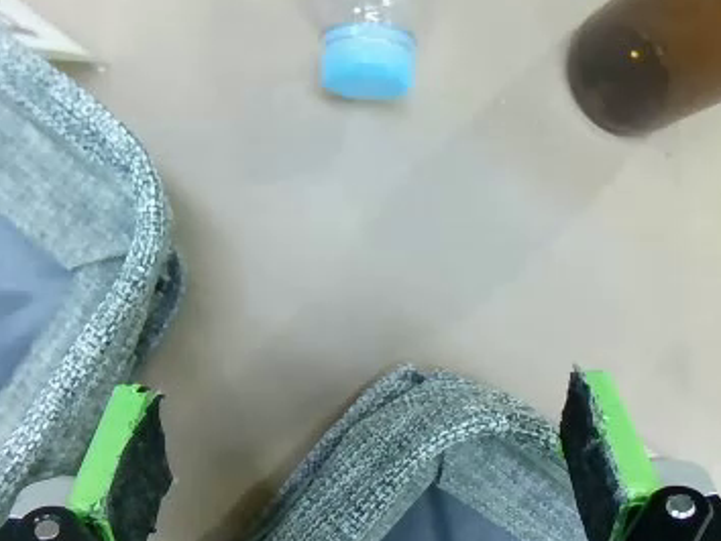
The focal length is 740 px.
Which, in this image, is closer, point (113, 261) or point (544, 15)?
point (113, 261)

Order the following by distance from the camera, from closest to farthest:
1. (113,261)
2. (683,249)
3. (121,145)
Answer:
1. (121,145)
2. (113,261)
3. (683,249)

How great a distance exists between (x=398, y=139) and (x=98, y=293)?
0.121 metres

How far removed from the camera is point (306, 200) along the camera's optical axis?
0.264 metres

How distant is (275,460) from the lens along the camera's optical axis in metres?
0.258

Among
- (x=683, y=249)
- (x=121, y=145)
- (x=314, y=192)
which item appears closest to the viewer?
(x=121, y=145)

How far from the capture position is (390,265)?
268 millimetres

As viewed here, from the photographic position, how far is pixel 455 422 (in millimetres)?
184

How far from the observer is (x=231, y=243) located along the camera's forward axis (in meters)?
0.259

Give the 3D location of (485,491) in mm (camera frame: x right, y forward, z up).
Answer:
(45, 257, -80)

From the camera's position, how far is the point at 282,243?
10.30 inches

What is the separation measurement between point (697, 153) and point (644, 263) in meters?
0.055

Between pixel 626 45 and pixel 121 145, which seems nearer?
pixel 121 145

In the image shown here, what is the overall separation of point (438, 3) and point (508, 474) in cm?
18.0

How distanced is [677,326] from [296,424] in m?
0.158

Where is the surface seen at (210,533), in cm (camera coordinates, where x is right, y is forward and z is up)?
(-5.3, 25.3, -9.6)

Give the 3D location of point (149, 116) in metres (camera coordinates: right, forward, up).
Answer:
(-0.076, 0.255, 0.054)

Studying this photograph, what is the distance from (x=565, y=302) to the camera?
27.9 cm

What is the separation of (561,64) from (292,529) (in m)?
0.204

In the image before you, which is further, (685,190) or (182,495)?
(685,190)

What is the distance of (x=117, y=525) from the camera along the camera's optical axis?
10.8cm

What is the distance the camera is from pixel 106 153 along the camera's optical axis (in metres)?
0.167

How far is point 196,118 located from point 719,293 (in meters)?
0.225
